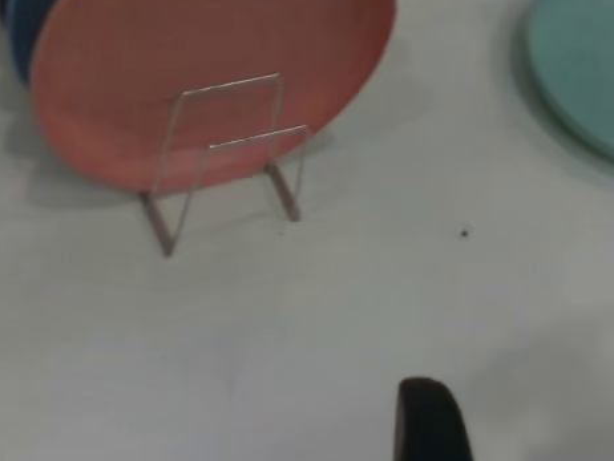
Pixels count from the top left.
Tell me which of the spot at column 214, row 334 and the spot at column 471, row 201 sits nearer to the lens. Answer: The spot at column 214, row 334.
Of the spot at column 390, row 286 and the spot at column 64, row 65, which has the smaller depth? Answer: The spot at column 64, row 65.
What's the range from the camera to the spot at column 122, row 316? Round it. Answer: 44 cm.
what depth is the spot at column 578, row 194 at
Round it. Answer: 55 cm.
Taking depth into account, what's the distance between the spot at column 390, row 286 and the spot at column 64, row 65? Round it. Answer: 22 cm.
